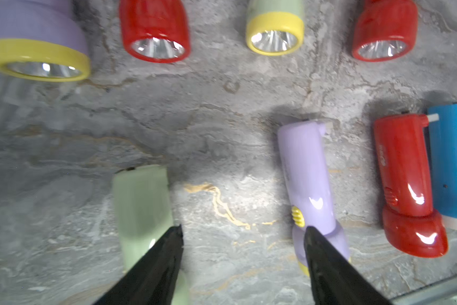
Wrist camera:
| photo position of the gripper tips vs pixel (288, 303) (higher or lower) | higher |
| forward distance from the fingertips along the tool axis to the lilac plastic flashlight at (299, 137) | 0.07 m |
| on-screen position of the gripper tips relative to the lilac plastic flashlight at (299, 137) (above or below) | below |
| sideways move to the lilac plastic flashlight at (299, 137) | 0.05 m right |
